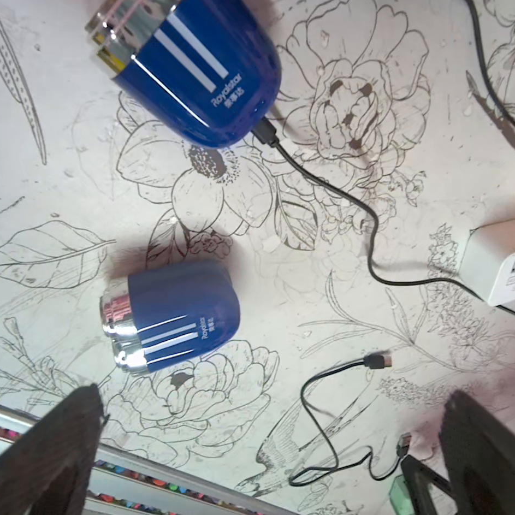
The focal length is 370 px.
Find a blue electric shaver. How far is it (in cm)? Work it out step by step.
Location: (171, 320)
Edge pixels: (156, 269), (186, 360)
Apparent size = √((186 − 156)² + (360 − 269)²) = 96 px
Physical size ≈ 5.0 cm
Depth = focal length × physical size / apparent size = 370 × 5.0 / 96 = 19.3 cm
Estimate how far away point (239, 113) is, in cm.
15.2
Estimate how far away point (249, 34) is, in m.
0.14
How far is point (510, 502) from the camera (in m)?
0.07
